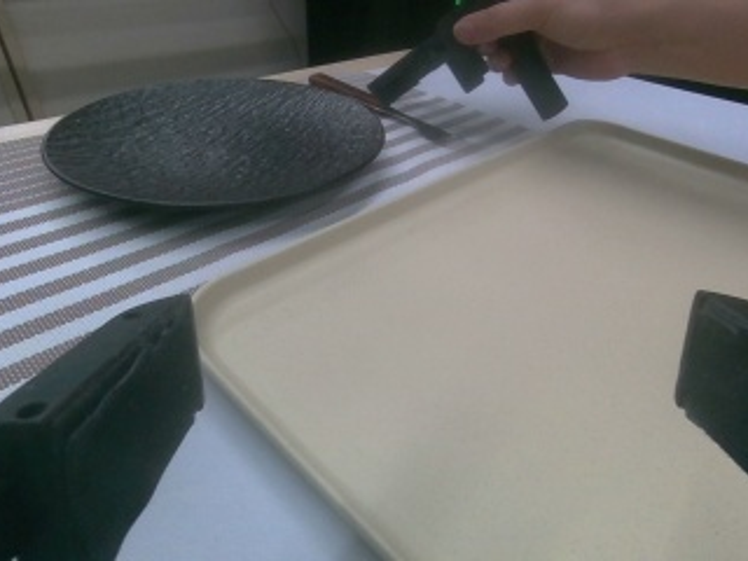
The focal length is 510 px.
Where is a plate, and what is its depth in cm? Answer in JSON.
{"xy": [211, 143], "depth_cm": 35.0}
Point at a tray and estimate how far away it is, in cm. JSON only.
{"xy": [445, 349], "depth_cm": 21.4}
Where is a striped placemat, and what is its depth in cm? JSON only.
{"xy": [29, 258], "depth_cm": 24.7}
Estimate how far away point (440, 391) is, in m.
0.196
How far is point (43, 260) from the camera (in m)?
0.246
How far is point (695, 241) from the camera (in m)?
0.298
